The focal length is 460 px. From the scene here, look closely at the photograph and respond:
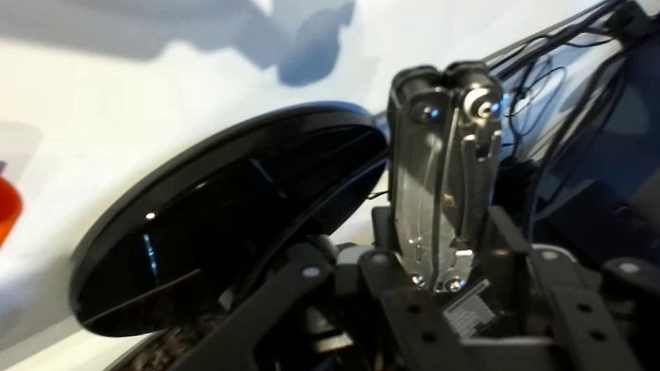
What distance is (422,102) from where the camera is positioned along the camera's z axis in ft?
0.437

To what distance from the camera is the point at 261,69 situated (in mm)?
194

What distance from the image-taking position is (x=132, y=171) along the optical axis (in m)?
0.200

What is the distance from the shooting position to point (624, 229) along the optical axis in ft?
1.192

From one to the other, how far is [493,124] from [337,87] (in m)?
0.115

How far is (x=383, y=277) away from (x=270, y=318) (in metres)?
0.031

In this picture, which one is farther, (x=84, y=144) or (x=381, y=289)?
(x=84, y=144)

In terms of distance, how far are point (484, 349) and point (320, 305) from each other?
0.131ft

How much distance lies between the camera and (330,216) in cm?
31.3

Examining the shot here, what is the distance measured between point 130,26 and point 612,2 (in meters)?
0.399

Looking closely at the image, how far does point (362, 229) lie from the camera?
1.527 feet

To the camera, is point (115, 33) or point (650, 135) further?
point (650, 135)

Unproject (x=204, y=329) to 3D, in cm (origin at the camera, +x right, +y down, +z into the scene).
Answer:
(-9.3, 10.8, 35.2)

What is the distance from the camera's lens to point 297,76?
21.2 centimetres

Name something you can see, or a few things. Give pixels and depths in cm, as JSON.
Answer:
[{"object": "folded metal multitool", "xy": [417, 176], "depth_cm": 14.6}]

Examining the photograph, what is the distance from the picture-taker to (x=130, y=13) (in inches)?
5.60

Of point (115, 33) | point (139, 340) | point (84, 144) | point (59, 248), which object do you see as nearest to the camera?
point (115, 33)

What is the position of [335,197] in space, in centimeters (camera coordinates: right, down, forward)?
(0.4, 0.8, 29.1)
